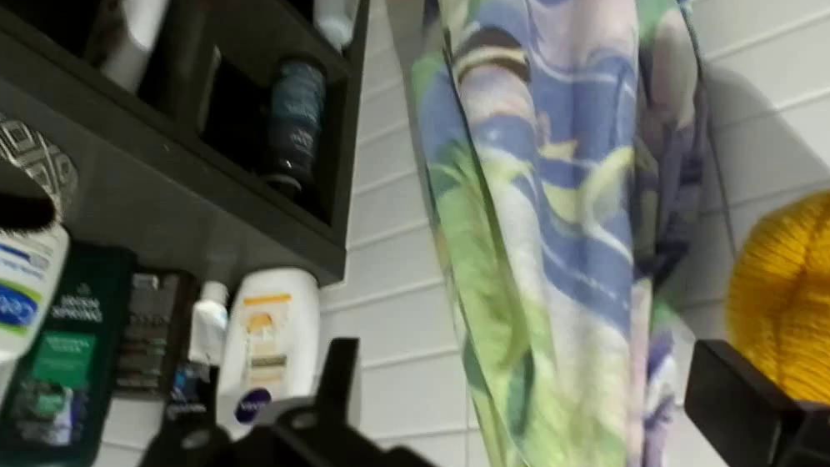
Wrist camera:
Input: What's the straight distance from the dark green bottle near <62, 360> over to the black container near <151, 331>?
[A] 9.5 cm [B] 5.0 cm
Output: [A]
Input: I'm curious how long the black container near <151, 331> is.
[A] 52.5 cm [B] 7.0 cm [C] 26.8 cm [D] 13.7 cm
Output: [D]
